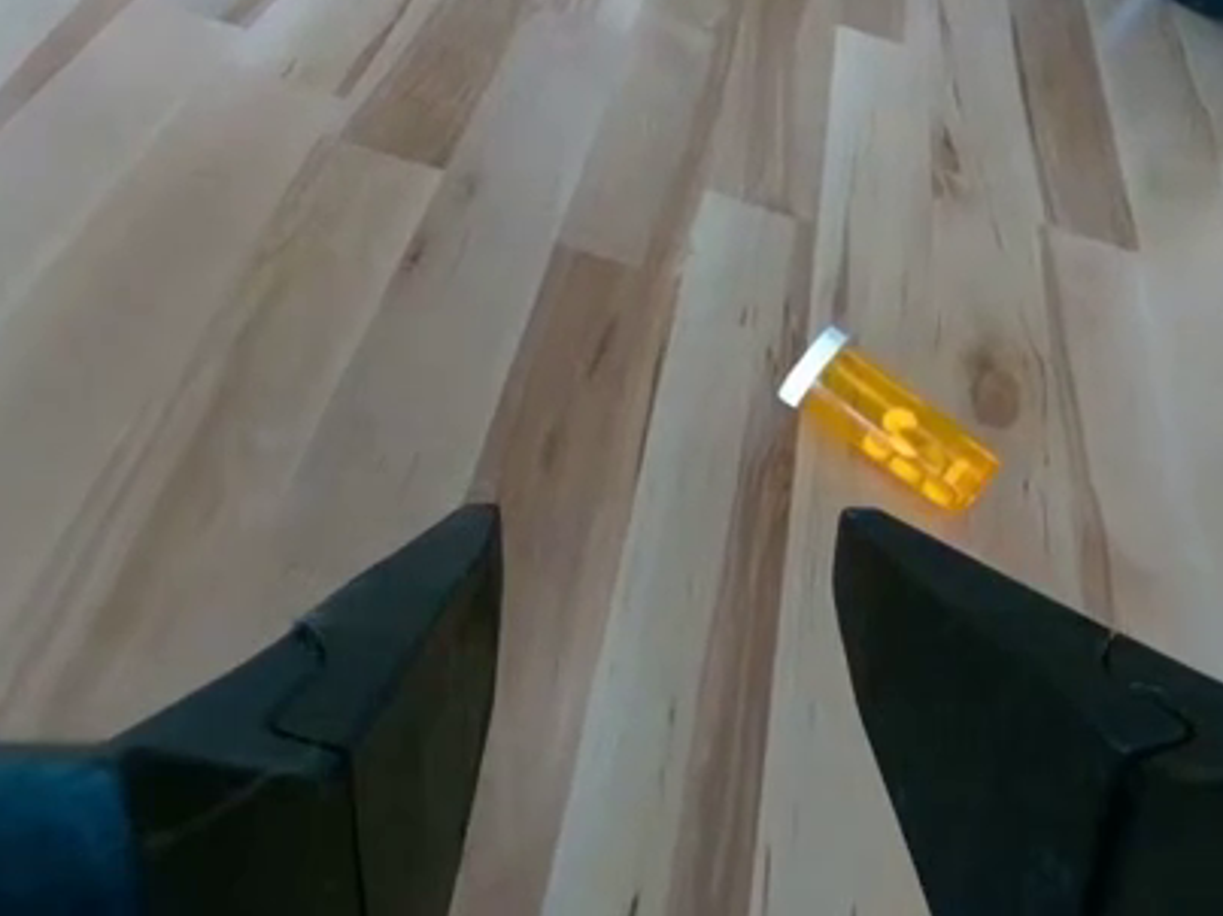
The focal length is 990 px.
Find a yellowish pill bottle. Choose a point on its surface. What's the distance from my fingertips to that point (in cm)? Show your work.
Where the fingertips would meet: at (689, 556), depth ~ 11.0 cm
Yellowish pill bottle: at (839, 386), depth ~ 29.6 cm
Ahead = object depth - fingertip depth = 29.6 - 11.0 = 18.6 cm
Right of the fingertips ~ 6.2 cm
Down from the fingertips ~ -1.8 cm
Straight-line distance = sqrt(ahead**2 + right**2 + down**2) = sqrt(18.6**2 + 6.2**2 + (-1.8)**2) = 19.7 cm
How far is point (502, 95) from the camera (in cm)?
37.3
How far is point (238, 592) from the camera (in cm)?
23.7
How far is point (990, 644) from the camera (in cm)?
7.3
